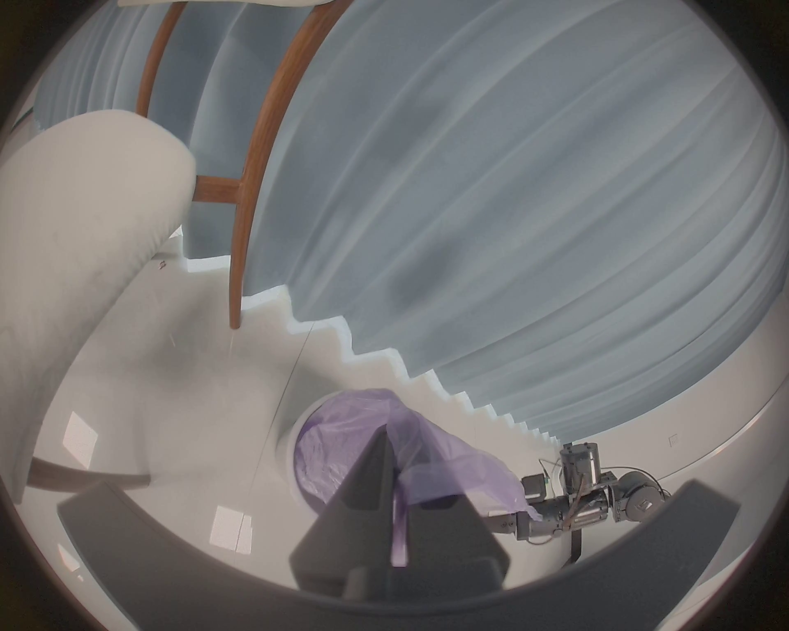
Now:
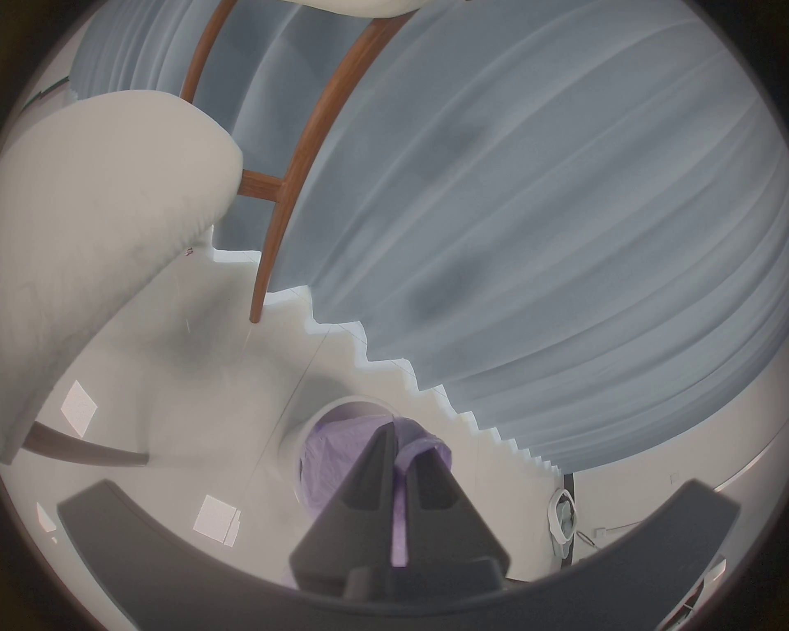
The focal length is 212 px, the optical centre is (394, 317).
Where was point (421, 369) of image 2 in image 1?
[410, 356]
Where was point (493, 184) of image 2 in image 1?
[461, 161]
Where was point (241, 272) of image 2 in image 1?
[215, 279]
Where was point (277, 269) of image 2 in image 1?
[250, 271]
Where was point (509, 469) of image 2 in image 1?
[508, 444]
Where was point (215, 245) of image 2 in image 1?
[186, 255]
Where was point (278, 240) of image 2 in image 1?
[244, 243]
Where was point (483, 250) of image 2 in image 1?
[457, 230]
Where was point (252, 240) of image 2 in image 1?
[223, 245]
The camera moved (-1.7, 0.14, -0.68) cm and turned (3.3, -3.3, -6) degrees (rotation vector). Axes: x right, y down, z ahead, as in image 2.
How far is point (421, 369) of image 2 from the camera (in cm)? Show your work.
In image 1: (410, 356)
Lens distortion: small
Without the rotation = (410, 356) rotated by (-3.3, 3.3, 6) degrees = (418, 371)
Shift in x = 418 - 421 = -3 px, too small to triangulate
Estimated depth ≈ 71.4 cm
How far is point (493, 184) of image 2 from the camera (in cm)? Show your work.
In image 1: (461, 161)
Lens distortion: too large to triangulate
Estimated depth ≈ 30.3 cm
